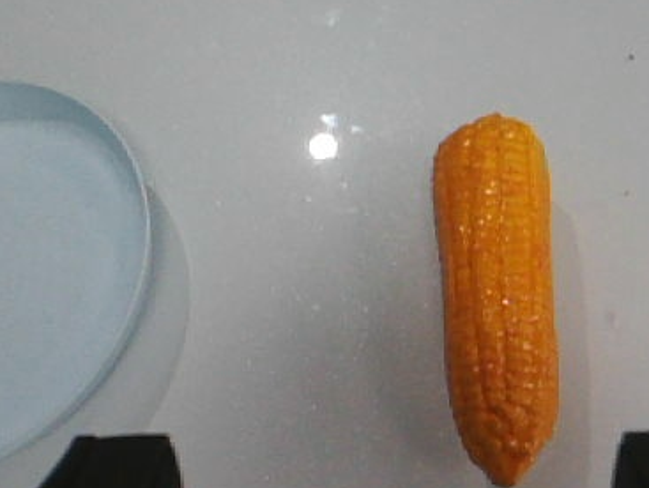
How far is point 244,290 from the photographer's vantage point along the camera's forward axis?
1.194 ft

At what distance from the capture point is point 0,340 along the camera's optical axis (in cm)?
37.9

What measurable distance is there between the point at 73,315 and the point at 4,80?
136 mm

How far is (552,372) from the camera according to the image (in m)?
0.287

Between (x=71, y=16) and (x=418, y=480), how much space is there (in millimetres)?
286

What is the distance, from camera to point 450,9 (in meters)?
0.398

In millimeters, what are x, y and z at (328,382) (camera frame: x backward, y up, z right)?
(-340, -54, 1)

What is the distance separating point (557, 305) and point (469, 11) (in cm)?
14.6

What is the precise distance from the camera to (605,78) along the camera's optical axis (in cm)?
36.6

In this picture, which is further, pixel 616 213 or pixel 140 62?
pixel 140 62

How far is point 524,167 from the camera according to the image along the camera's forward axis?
1.011ft

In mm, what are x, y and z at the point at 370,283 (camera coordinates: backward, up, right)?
(-353, -16, 19)

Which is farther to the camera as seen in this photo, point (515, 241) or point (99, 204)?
point (99, 204)

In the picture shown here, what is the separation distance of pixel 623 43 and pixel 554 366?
15.9cm

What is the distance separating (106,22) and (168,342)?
173 mm

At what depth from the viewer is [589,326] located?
325 mm

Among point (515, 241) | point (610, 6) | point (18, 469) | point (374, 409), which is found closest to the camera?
point (515, 241)

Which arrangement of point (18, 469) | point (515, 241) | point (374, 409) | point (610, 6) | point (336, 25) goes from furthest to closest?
1. point (336, 25)
2. point (610, 6)
3. point (18, 469)
4. point (374, 409)
5. point (515, 241)

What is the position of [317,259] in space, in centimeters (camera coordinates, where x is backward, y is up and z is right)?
(-36.3, -0.6, -0.3)

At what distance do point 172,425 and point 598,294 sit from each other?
174 millimetres

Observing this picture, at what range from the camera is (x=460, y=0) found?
398mm

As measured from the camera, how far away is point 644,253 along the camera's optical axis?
332mm

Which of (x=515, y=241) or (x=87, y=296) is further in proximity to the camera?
(x=87, y=296)
